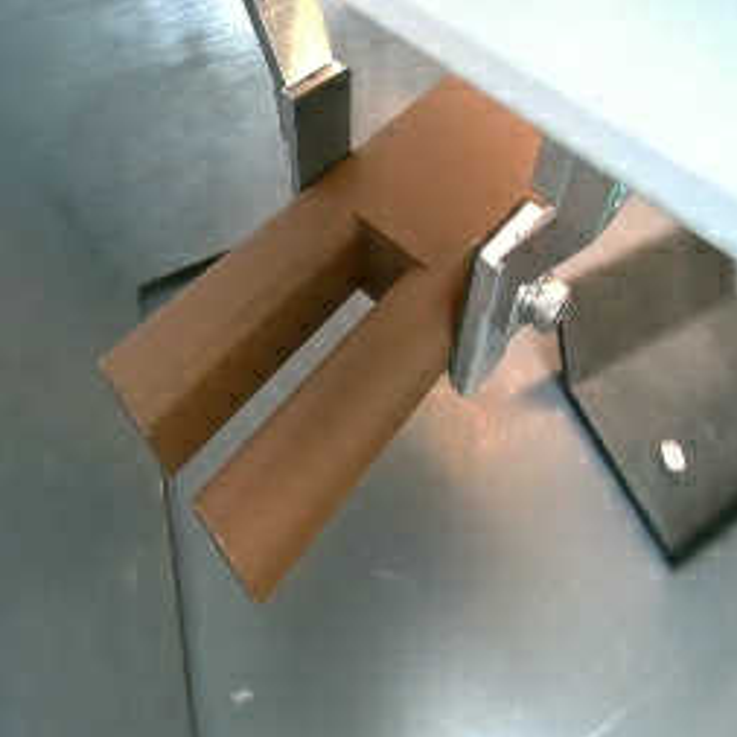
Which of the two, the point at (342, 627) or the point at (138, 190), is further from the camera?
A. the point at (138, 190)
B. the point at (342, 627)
A
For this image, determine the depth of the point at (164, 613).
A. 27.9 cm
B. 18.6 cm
B
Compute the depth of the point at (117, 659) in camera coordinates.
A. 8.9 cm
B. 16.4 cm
B
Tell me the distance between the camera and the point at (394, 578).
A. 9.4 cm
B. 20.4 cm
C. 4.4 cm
B
